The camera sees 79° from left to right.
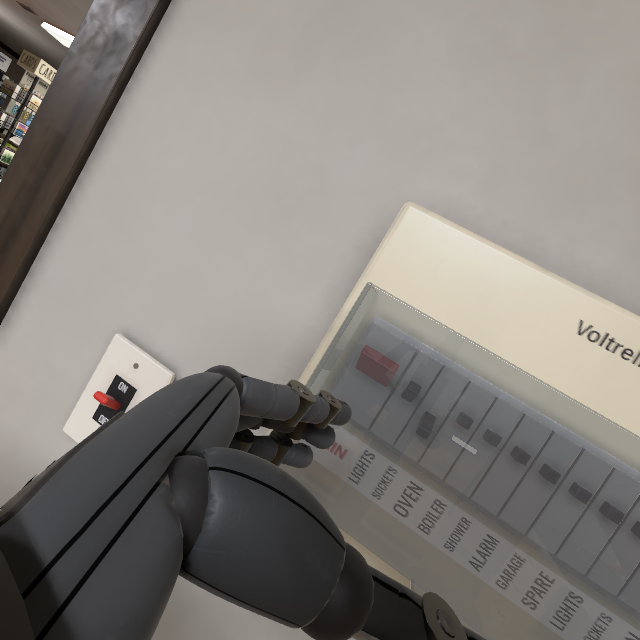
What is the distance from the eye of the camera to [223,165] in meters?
0.385

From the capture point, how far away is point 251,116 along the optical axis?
1.249 ft

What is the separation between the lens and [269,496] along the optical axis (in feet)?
0.248

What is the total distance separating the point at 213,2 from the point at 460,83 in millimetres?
267

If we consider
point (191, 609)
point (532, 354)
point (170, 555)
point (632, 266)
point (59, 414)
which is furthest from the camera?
point (59, 414)

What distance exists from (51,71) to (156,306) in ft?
12.175

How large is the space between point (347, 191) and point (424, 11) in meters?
0.173

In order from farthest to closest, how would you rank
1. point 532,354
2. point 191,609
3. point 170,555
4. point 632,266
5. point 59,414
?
point 59,414 → point 191,609 → point 632,266 → point 532,354 → point 170,555

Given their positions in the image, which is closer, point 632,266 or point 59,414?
point 632,266

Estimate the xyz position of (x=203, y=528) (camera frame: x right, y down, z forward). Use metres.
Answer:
(-0.021, 0.037, 0.069)

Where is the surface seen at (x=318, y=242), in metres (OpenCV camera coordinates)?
(-0.001, -0.071, 0.358)

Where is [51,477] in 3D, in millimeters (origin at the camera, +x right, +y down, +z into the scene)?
(-46, 27, 67)

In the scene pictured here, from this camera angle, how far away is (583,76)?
31.4 centimetres

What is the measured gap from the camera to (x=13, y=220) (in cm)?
42.7

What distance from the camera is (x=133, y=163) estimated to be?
0.409 meters

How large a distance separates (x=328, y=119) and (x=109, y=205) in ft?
0.808

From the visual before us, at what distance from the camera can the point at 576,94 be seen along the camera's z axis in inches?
12.39

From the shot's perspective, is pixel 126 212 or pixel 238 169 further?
pixel 126 212

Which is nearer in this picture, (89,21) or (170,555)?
(170,555)

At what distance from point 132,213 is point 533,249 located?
385mm

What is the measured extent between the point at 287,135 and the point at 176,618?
47.3 centimetres

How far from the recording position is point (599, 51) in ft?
1.026

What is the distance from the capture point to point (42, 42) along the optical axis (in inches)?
215.63
